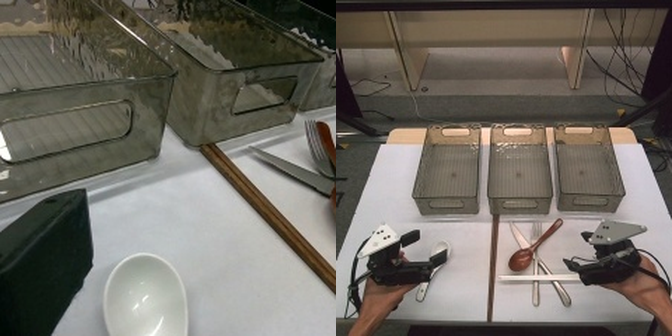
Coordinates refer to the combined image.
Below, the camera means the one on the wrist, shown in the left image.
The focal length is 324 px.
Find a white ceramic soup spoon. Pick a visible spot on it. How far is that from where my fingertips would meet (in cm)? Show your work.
Where the fingertips would meet: pixel (235, 199), depth ≈ 11.4 cm
White ceramic soup spoon: pixel (146, 305), depth ≈ 17.1 cm
Forward = object depth − fingertip depth = 17.1 − 11.4 = 5.7 cm
Right of the fingertips ≈ -4.2 cm
Down from the fingertips ≈ 6.0 cm
Straight-line distance = √(forward² + right² + down²) = √(5.7² + (-4.2)² + 6.0²) = 9.3 cm
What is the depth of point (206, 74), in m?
0.241
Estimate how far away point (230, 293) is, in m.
0.196
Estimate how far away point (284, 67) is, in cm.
28.8
